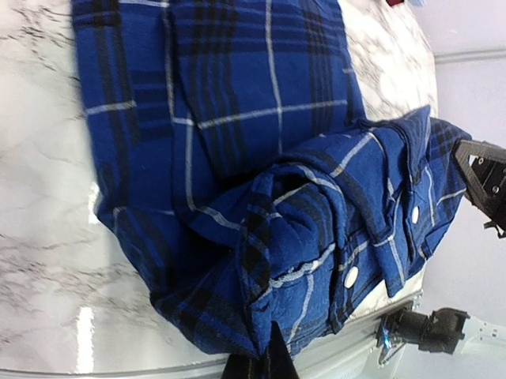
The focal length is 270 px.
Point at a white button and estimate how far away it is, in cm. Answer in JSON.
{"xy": [352, 275], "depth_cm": 13.4}
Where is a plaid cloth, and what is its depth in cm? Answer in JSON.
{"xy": [248, 130], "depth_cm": 16.9}
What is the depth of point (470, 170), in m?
0.185
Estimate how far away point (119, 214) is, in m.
0.122
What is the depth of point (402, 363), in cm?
56.8
